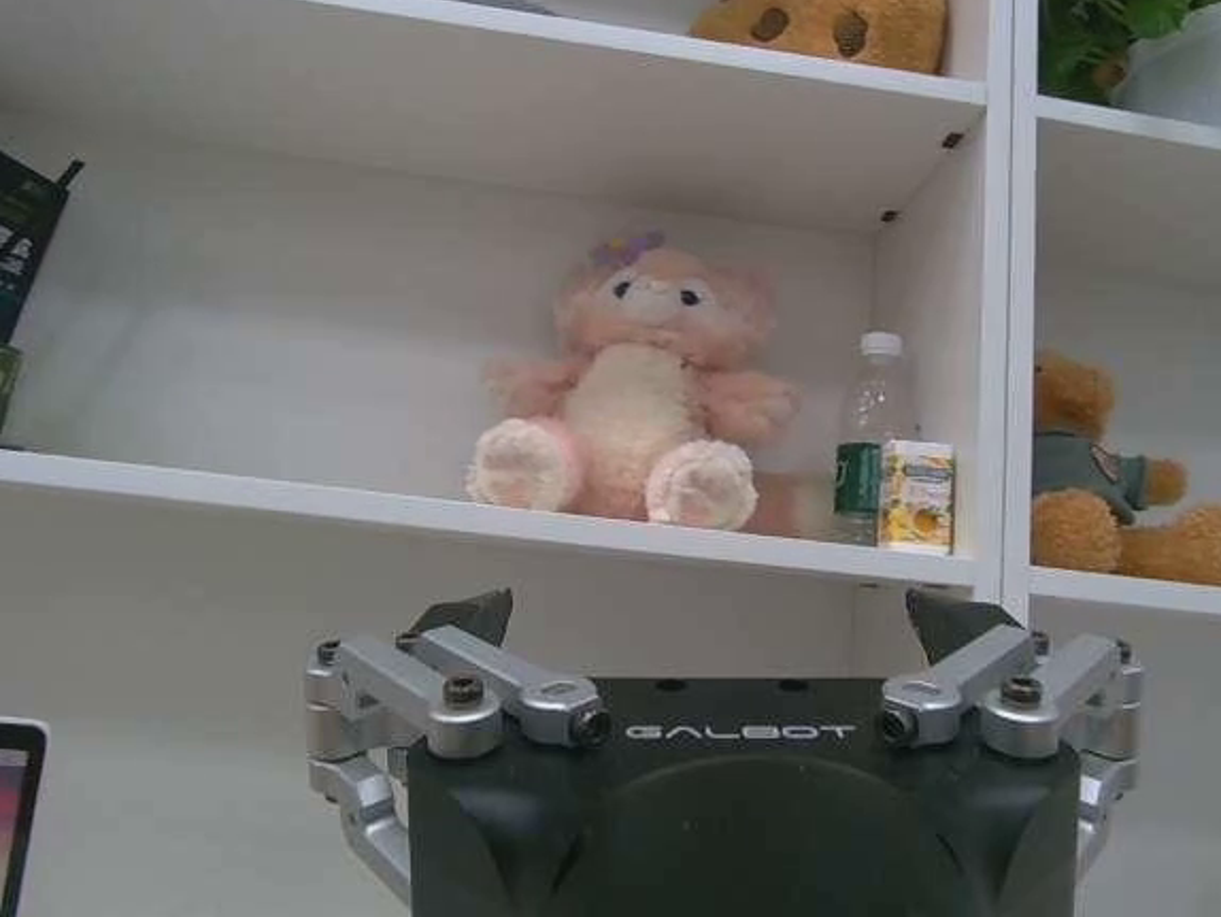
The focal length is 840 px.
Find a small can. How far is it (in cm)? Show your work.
Pixel: (915, 471)
Endpoints: (882, 496), (954, 498)
Apparent size = √((954 − 882)² + (498 − 496)²) = 72 px
True size ≈ 4.9 cm
Depth = focal length × true size ÷ apparent size = 840 × 4.9 ÷ 72 = 57.2 cm
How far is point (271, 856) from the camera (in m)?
0.671
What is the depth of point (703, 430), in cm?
65.6
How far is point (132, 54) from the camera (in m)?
0.642
